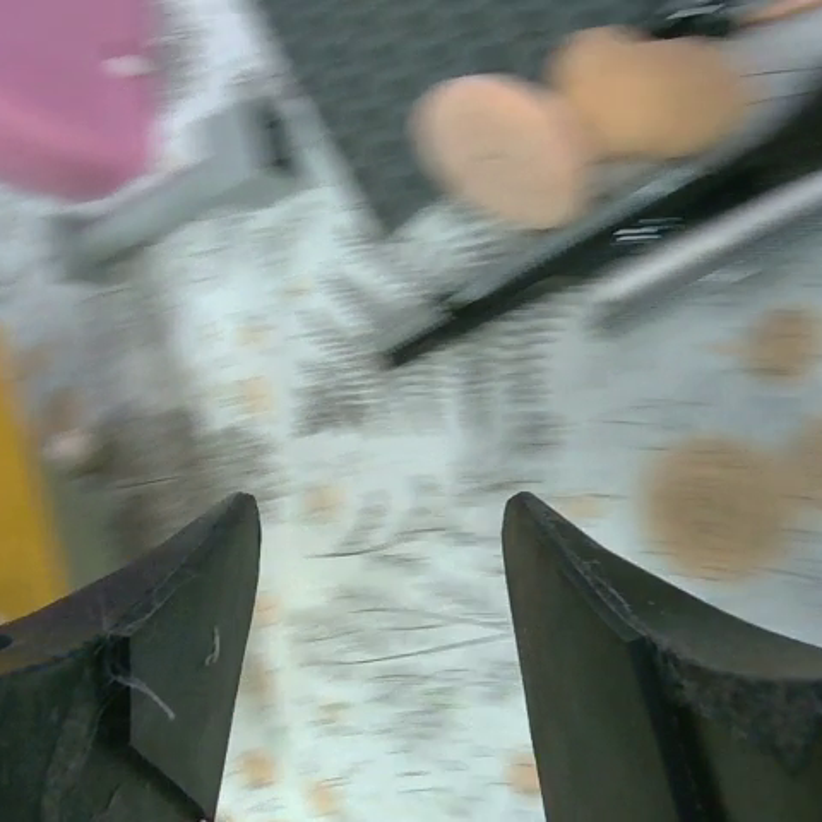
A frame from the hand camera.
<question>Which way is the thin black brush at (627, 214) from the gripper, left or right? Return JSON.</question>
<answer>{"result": "right"}</answer>
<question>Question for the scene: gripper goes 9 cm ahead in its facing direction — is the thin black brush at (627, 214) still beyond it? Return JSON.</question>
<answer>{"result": true}</answer>
